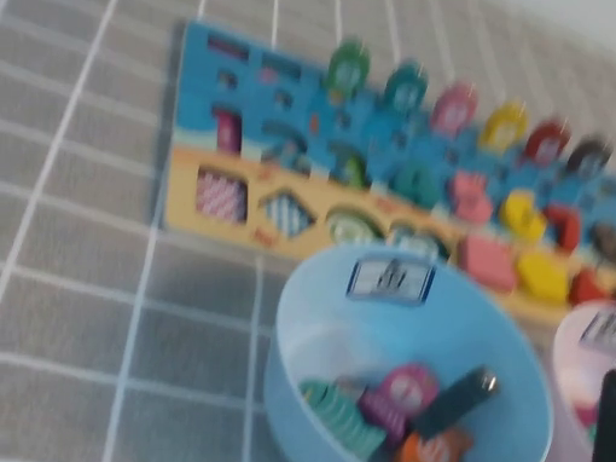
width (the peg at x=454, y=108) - 2.5cm
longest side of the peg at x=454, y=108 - 3.6cm
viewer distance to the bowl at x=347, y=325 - 32.6cm
